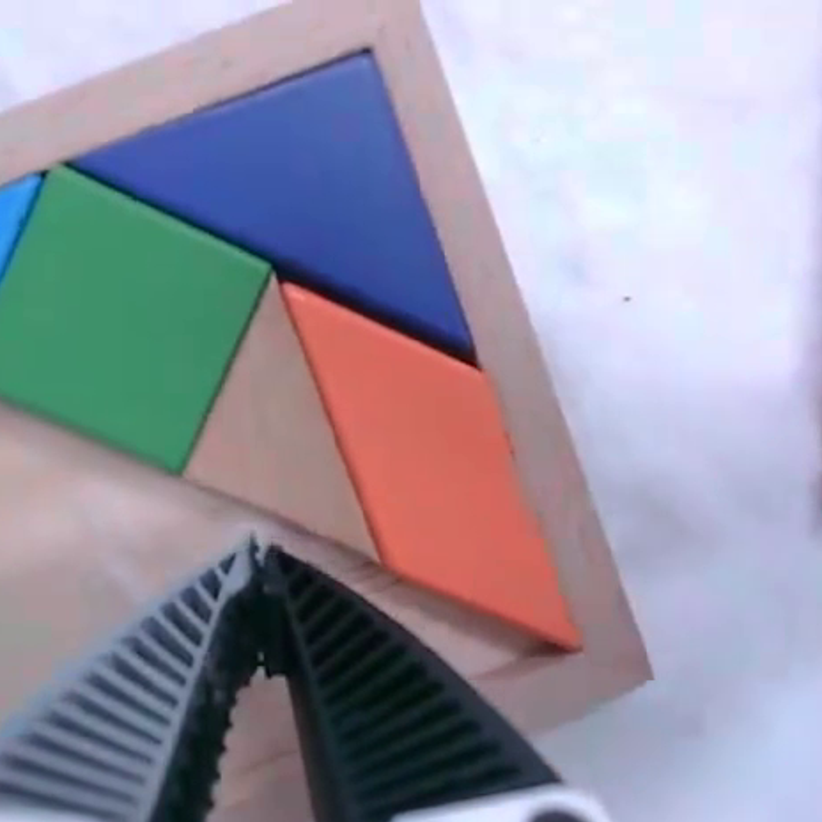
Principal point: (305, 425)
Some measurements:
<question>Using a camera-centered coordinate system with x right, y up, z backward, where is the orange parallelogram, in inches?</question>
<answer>0.7, -0.2, -5.0</answer>
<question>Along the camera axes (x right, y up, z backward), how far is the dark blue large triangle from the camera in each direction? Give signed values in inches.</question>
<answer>0.0, 1.5, -4.8</answer>
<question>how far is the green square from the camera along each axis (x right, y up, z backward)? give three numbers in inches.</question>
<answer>-1.1, 0.7, -4.8</answer>
